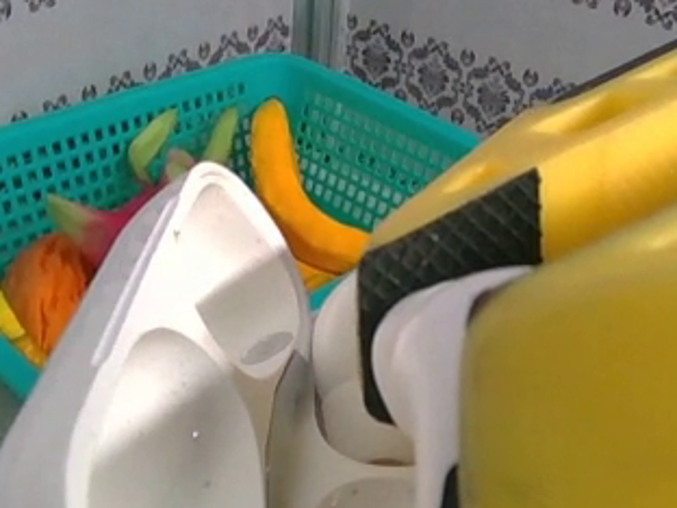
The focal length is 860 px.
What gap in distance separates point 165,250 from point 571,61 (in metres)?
0.66

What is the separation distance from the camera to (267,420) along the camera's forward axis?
0.244ft

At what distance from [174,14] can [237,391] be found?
63.0 centimetres

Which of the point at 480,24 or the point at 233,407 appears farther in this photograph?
the point at 480,24

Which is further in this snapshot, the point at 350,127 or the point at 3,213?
the point at 350,127

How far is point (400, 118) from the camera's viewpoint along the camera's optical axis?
2.037 ft

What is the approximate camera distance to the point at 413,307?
0.06 metres

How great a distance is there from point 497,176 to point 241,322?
0.03 m

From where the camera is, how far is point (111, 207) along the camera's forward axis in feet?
2.01

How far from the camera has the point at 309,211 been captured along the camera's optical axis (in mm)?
570

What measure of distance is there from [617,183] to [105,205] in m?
0.57

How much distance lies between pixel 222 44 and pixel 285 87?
0.08 metres

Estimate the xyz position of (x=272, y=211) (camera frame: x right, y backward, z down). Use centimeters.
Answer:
(-4.4, -57.5, -2.8)

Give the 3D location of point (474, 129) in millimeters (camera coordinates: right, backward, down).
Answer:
(121, -758, -111)

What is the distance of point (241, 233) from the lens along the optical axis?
9.0 centimetres

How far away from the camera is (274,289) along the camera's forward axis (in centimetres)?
9.0

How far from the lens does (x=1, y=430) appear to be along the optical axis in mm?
484

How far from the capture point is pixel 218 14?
700 millimetres

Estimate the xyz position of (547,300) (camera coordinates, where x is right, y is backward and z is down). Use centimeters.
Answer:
(1.0, -4.1, 0.2)

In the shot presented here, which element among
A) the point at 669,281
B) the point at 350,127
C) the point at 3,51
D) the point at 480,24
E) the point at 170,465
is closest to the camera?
the point at 669,281

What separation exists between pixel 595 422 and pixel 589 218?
0.100 ft

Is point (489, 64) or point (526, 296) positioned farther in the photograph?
point (489, 64)

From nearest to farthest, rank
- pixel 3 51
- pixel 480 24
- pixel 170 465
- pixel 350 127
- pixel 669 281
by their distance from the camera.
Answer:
pixel 669 281 → pixel 170 465 → pixel 3 51 → pixel 350 127 → pixel 480 24
